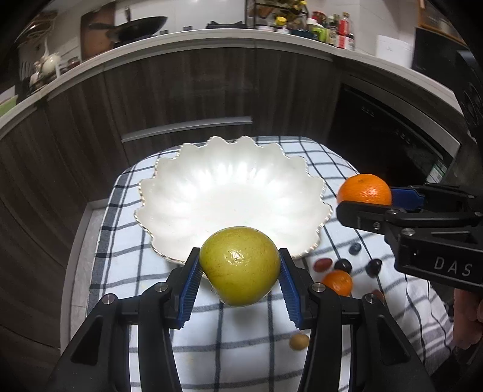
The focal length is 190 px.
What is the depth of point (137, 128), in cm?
64.4
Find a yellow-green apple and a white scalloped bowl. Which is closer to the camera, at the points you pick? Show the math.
Yellow-green apple: pixel (239, 265), depth ~ 8.6 cm
White scalloped bowl: pixel (229, 193), depth ~ 33.4 cm
Depths: 8.6 < 33.4
Closer to the camera: yellow-green apple
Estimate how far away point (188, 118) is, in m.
0.678
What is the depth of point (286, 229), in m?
0.278
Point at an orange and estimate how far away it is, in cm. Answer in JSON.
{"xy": [364, 190], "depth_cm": 11.0}
